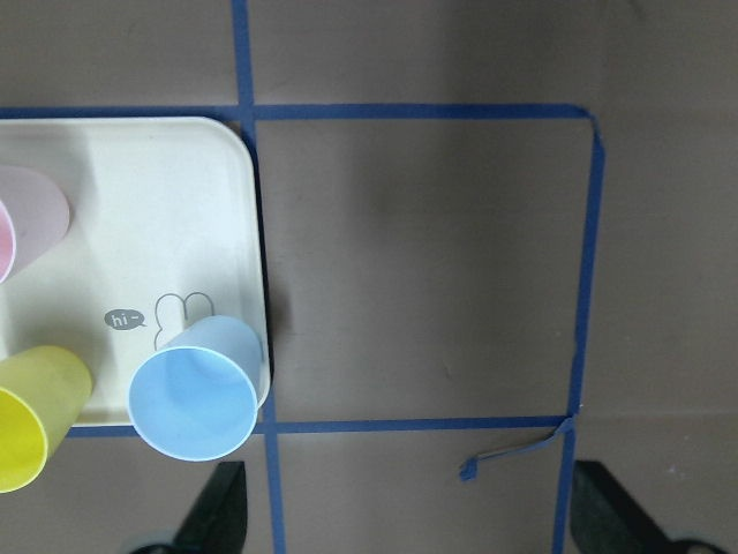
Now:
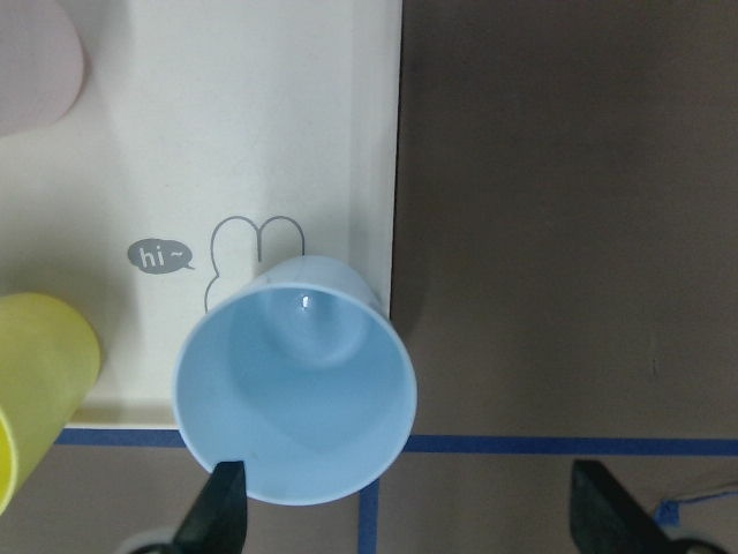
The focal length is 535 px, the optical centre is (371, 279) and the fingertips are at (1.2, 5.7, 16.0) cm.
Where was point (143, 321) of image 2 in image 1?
[117, 359]
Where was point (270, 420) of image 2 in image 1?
[190, 416]
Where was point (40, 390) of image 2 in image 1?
[56, 405]
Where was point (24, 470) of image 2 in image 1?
[50, 451]
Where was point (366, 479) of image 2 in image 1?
[236, 447]
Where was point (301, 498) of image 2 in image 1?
[202, 457]
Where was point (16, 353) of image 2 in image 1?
[41, 385]
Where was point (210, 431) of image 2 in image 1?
[152, 423]
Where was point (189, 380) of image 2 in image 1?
[137, 396]
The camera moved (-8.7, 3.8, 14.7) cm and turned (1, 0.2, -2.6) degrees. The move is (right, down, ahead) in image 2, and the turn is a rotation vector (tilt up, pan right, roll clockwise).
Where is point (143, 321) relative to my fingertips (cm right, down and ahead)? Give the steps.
In image 1: (117, 359)
Lens distortion: small
With the camera's turn undone = (117, 359) rotated by (-1, -0.2, 2.6) degrees = (110, 357)
Disparity in y = 357 - 321 = 36 px
Pixels from centre = 357 - 279 = 78 px
Depth = (focal length × move down - pixels from centre × move ahead) / disparity = (535 × 3.8 - 78 × 14.7) / 36 = (2033 - 1146.6) / 36 = 886.4 / 36 = 24.6 cm
Right of the camera = (x - centre x) × depth / focal length = (143 - 371) × 24.6 / 535 = -10.5 cm
Down from the camera = (y - centre y) × depth / focal length = (321 - 279) × 24.6 / 535 = 1.9 cm
From the fingertips = (right, down, depth) - fingertips = (-10.5, 1.9, 24.6) - (1.2, 5.7, 16.0) = (-11.7, -3.8, 8.6) cm
Between the fingers? no
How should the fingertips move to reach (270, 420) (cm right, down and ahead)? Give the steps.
In image 1: (190, 416)
Lens distortion: small
With the camera's turn undone = (190, 416) rotated by (-1, -0.2, 2.6) degrees = (181, 418)
Disparity in x = 181 - 270 = -89 px
Pixels from centre = 181 - 371 = -190 px
Depth = (focal length × move right - pixels from centre × move ahead) / disparity = (535 × (-8.7) - (-190) × 14.7) / (-89) = (-4654.5 - (-2793)) / (-89) = -1861.5 / (-89) = 20.9 cm
Right of the camera = (x - centre x) × depth / focal length = (270 - 371) × 20.9 / 535 = -3.9 cm
Down from the camera = (y - centre y) × depth / focal length = (420 - 279) × 20.9 / 535 = 5.5 cm
From the fingertips = (right, down, depth) - fingertips = (-3.9, 5.5, 20.9) - (1.2, 5.7, 16.0) = (-5.1, -0.2, 4.9) cm
Between the fingers? no
